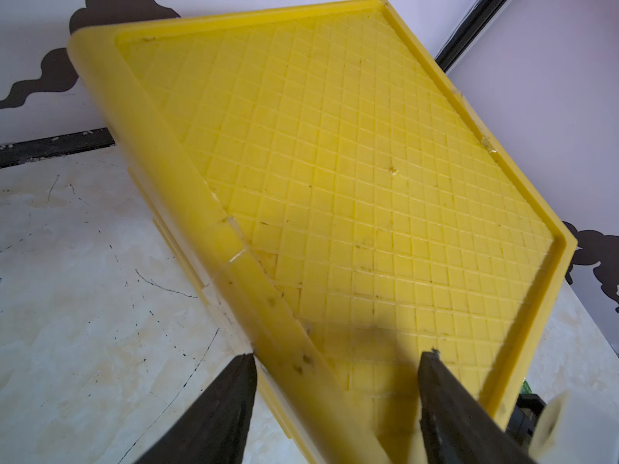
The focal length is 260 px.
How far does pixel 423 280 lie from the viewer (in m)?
0.105

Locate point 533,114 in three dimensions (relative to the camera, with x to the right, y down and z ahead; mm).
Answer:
(481, -236, 508)

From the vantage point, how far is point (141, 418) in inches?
9.43

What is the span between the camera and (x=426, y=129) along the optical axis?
0.144 meters

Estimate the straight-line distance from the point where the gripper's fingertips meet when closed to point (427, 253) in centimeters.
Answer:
6.0

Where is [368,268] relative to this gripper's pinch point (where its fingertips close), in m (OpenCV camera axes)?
(0.015, -0.034, 0.003)

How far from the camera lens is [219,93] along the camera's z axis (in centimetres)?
10.6

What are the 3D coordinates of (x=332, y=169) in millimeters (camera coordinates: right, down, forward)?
(10, -25, 111)

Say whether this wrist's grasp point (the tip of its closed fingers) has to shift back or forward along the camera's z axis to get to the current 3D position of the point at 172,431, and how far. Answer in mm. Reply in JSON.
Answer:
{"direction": "back", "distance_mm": 31}

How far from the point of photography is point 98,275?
26.2cm

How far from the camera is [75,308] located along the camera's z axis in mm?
250

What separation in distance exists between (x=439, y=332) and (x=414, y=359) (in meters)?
0.016

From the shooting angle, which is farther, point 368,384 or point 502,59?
point 502,59

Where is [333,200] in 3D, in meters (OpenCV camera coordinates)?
(0.010, -0.012, 0.105)

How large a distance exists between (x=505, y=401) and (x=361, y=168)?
0.343 ft

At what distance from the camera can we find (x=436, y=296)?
105mm

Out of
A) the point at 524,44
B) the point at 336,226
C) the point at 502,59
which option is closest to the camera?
the point at 336,226

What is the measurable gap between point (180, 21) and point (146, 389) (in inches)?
10.52

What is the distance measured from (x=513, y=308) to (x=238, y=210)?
0.129 m

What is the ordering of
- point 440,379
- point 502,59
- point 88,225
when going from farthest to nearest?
point 502,59
point 88,225
point 440,379

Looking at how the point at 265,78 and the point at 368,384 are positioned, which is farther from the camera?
the point at 265,78

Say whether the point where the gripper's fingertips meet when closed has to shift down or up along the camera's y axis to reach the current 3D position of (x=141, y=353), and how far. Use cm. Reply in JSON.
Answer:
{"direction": "down", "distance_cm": 5.6}

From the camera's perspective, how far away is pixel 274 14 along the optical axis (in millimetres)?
132

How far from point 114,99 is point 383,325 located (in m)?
0.116

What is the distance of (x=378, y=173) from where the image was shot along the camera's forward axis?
0.388 ft

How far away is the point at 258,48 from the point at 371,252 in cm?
10.4
